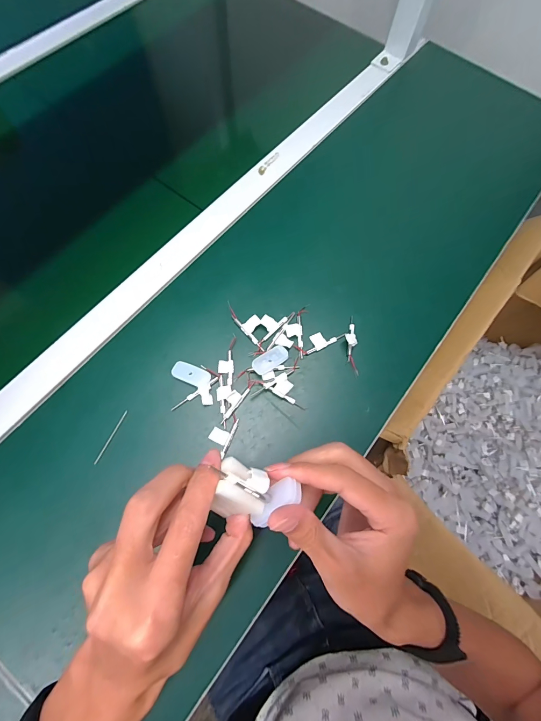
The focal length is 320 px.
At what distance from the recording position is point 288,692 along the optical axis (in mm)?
379

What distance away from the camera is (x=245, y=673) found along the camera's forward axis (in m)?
0.435

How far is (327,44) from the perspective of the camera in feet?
2.209

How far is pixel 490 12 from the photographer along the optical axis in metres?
0.873

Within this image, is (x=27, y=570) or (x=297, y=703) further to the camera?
(x=297, y=703)

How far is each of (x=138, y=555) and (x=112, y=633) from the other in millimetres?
33

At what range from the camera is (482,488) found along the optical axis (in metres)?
0.670

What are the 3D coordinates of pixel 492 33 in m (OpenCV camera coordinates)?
(0.626, -0.921, 0.903)

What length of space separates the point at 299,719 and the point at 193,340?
1.355ft

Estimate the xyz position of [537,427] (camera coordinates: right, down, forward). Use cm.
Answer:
(55.6, 14.0, 66.9)

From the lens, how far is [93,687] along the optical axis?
188mm

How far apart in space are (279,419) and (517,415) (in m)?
0.637

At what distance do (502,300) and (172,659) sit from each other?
49.0cm

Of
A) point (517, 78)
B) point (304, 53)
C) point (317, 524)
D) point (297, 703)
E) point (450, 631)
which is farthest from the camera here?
point (517, 78)

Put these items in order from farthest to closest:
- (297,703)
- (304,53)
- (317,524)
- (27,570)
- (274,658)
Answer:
(304,53)
(274,658)
(297,703)
(27,570)
(317,524)

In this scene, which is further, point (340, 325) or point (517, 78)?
point (517, 78)

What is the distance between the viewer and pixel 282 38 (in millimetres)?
716

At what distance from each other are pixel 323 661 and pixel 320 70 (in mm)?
1088

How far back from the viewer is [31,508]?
31.2cm

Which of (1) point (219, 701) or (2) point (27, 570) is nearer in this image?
(2) point (27, 570)

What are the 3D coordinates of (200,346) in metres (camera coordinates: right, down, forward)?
(-0.079, -0.016, 0.366)

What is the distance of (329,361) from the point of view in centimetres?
37.3

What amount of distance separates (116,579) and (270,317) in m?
0.280
